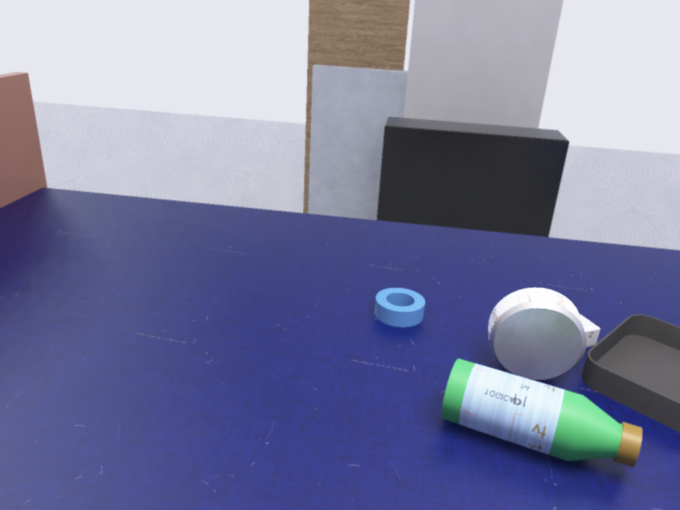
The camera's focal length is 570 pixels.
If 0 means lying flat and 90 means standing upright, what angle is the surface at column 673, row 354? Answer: 1°
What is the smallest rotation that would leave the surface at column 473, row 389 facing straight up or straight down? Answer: 43°
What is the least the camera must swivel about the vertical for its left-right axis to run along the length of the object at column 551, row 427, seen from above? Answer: 26°
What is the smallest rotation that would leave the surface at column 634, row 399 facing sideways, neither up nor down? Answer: 0°
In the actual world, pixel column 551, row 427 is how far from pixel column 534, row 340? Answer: 0.11 m
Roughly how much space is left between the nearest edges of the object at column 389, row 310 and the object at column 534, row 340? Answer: 0.08 m
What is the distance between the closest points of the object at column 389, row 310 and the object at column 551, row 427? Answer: 0.12 m
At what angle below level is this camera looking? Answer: 24°
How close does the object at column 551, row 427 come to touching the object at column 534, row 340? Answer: 0.05 m
